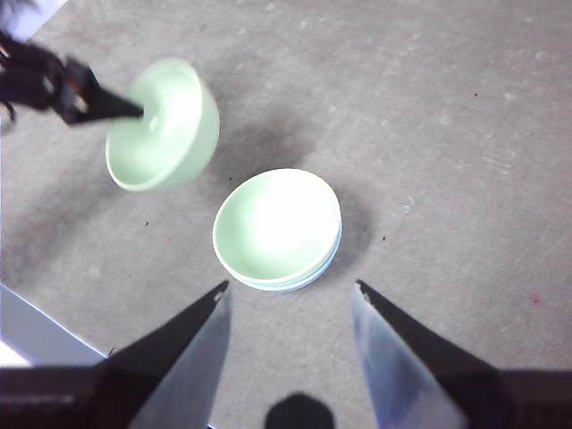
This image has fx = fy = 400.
Question: Looking at the picture, what's the actual width of the green bowl @ (279, 222) (inches)?
Answer: 5.4in

Question: From where this photo was taken, how far away is the green bowl @ (279, 222) (inches)?
Answer: 18.6in

